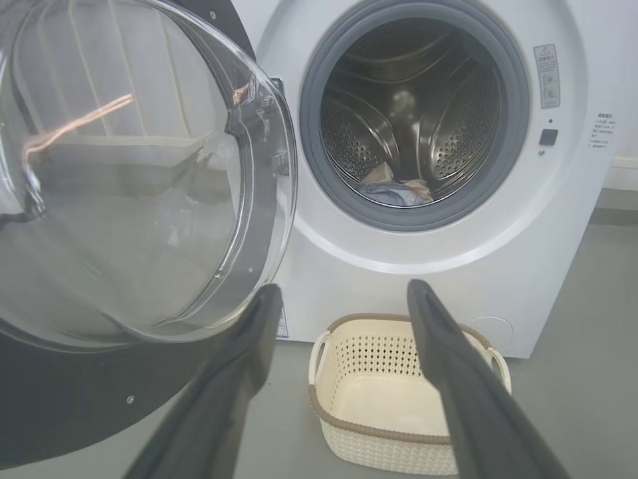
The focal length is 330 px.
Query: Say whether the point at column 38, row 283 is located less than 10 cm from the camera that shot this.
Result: No
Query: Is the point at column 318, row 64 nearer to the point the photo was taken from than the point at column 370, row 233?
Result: Yes
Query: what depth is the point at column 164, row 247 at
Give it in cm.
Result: 32.9 cm
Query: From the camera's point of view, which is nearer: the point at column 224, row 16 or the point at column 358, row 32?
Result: The point at column 224, row 16
